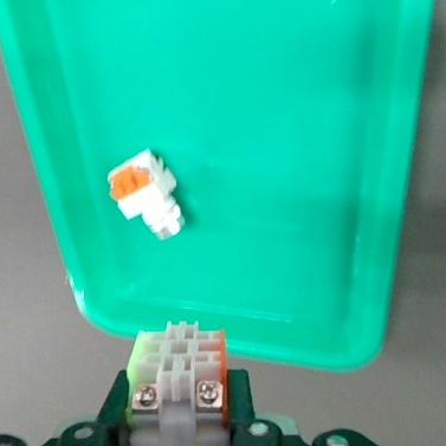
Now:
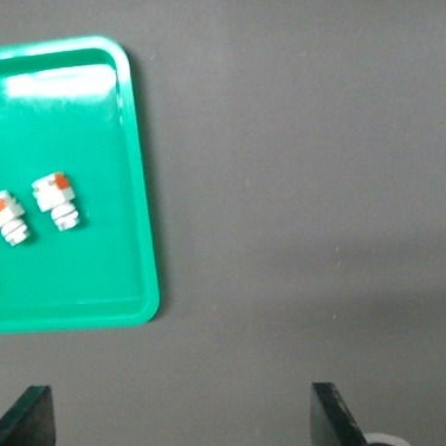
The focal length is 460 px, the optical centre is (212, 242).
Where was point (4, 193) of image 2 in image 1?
[147, 156]
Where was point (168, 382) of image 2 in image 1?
[355, 421]
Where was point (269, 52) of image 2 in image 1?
out of view
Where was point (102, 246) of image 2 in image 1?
[295, 249]
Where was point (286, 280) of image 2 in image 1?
out of view
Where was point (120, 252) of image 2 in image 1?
[323, 262]
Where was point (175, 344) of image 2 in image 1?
[379, 386]
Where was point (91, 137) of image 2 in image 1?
[309, 70]
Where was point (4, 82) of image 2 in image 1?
out of view
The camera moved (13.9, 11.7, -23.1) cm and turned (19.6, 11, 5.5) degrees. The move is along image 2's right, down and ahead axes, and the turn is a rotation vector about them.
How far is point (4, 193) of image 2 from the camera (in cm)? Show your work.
Same point in image 1: (147, 156)
Lens distortion: small
Without the rotation = (147, 156) rotated by (-19.6, -11, -5.5) degrees = (52, 326)
Parallax in y = 326 - 193 = 133 px
Pixels from centre = 326 - 242 = 84 px
Depth = (focal length * move down - pixels from centre * move ahead) / parallax = (460 * 11.7 - 84 * (-23.1)) / 133 = (5382 - (-1940.4)) / 133 = 7322.4 / 133 = 55.1 cm
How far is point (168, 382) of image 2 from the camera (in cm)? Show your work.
Same point in image 1: (355, 421)
Lens distortion: small
Without the rotation = (355, 421) rotated by (-19.6, -11, -5.5) degrees = (309, 609)
Parallax in y = 609 - 382 = 227 px
Pixels from centre = 609 - 242 = 367 px
Depth = (focal length * move down - pixels from centre * move ahead) / parallax = (460 * 11.7 - 367 * (-23.1)) / 227 = (5382 - (-8477.7)) / 227 = 13859.7 / 227 = 61.1 cm
